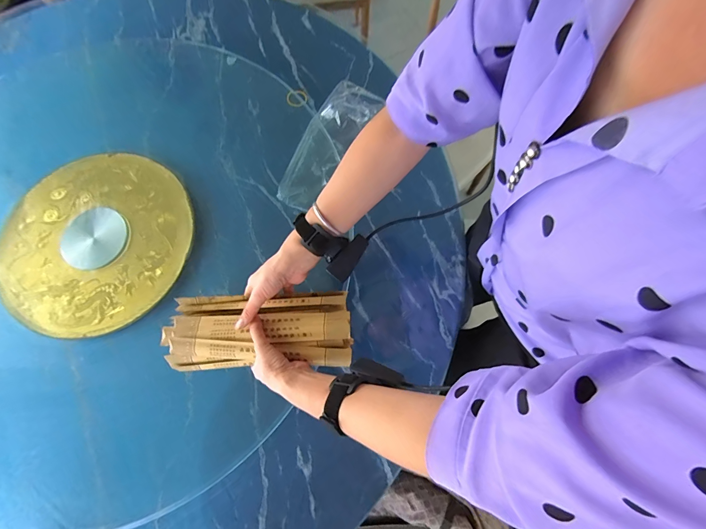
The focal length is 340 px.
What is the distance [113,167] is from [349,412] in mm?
681

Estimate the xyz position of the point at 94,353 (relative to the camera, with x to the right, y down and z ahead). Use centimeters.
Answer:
(-44.6, 15.3, 58.4)

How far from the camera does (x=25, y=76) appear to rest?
0.790 metres

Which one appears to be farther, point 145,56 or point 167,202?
point 145,56

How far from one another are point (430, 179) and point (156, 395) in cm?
64.1

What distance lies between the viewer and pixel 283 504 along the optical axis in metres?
0.534

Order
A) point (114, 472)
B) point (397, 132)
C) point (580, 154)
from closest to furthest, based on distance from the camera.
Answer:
point (580, 154) → point (397, 132) → point (114, 472)

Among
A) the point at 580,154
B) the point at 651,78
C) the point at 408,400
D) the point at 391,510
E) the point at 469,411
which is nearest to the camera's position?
the point at 651,78

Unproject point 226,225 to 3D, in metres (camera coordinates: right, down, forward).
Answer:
(-0.243, -0.076, 0.651)

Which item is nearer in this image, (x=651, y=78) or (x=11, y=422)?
(x=651, y=78)

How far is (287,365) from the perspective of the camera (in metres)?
0.442

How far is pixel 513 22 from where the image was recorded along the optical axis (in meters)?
0.262

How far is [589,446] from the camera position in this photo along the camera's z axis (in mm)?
178

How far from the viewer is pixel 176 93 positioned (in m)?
0.744

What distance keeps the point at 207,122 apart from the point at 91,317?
0.440 m

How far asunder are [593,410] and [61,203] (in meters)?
0.871

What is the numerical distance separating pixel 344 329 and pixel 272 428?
0.675ft

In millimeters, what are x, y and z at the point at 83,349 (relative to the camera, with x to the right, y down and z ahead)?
(-462, 146, 581)

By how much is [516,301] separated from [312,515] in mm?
448

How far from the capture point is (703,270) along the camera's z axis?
14.9cm

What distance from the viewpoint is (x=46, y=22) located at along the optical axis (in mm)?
817

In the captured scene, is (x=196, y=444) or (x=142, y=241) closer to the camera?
(x=196, y=444)

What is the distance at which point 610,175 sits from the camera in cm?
18.8
